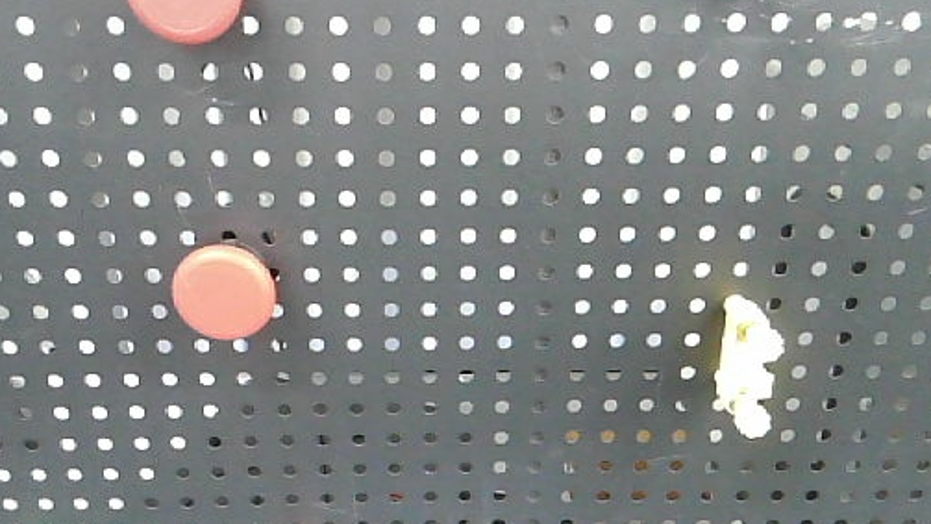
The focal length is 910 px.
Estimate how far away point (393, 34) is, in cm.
32.7
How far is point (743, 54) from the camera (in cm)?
33.4
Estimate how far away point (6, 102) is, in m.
0.34
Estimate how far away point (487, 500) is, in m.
0.42
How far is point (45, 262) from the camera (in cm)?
36.5
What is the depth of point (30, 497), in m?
0.41
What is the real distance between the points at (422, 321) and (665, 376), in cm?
10.7
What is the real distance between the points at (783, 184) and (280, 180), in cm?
19.6
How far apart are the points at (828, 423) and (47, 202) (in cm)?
34.1
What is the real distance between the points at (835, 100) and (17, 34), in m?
0.30
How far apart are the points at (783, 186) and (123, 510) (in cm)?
31.7
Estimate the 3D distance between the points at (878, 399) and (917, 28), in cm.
15.4
